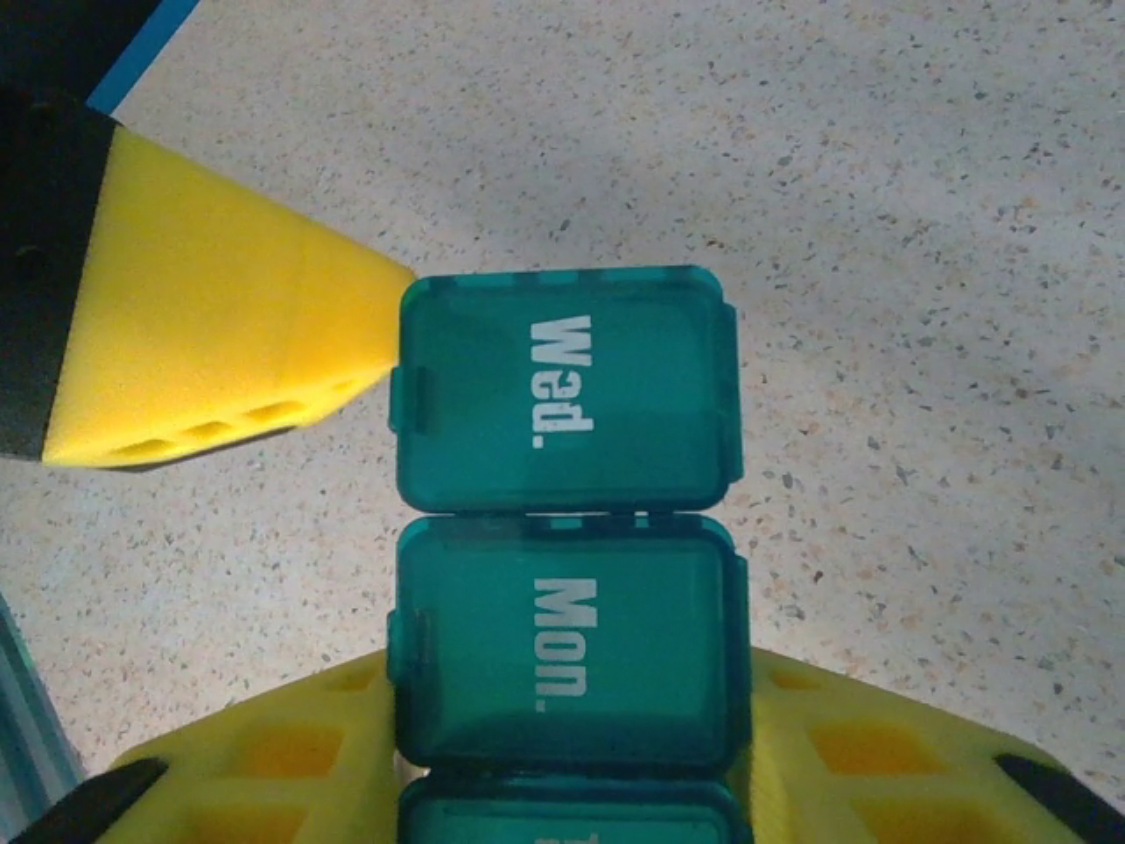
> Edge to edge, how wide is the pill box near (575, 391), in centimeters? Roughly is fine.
about 3 cm
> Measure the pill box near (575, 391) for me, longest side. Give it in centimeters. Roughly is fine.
about 4 cm
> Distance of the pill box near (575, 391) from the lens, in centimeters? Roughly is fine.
about 8 cm
